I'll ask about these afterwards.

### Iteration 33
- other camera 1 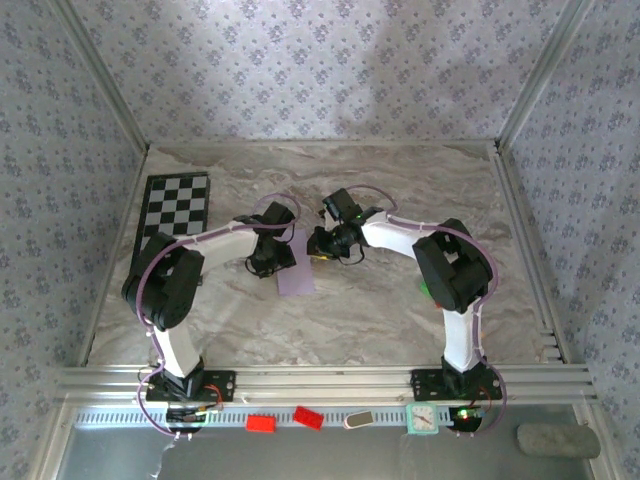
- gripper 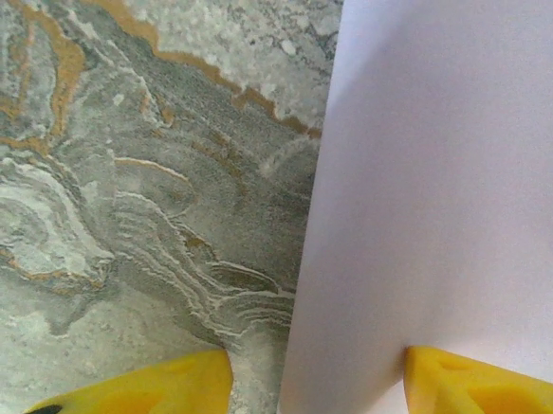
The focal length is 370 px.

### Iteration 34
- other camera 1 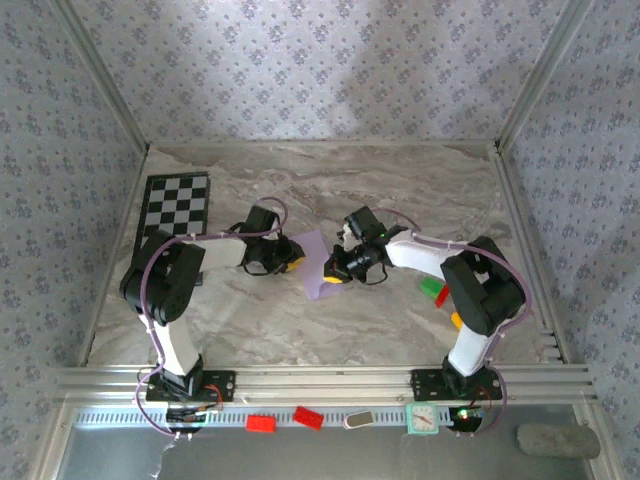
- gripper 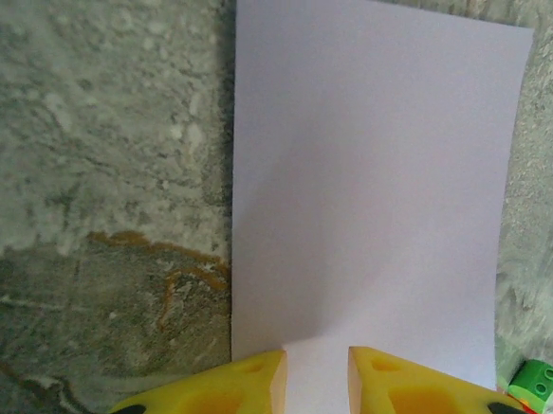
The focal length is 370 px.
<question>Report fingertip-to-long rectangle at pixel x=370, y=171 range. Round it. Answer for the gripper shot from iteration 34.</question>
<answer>5 cm</answer>
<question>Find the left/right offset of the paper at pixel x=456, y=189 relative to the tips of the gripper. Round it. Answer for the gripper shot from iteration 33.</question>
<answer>right by 3 cm</answer>
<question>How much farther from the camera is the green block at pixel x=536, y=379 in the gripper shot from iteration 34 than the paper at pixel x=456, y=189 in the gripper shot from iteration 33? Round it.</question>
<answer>24 cm</answer>
